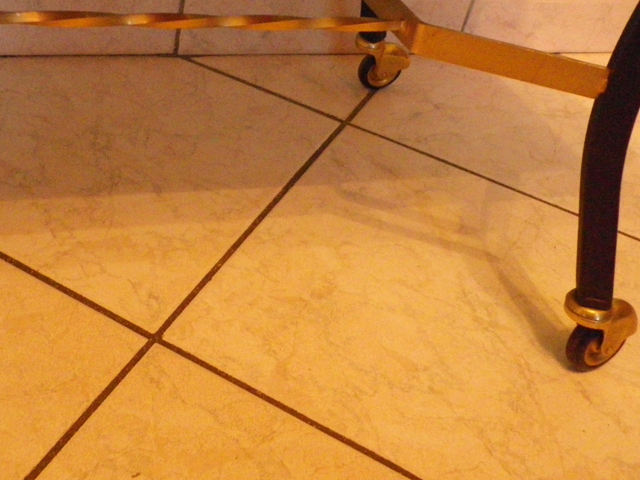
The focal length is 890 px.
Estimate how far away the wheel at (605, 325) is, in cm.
56.8
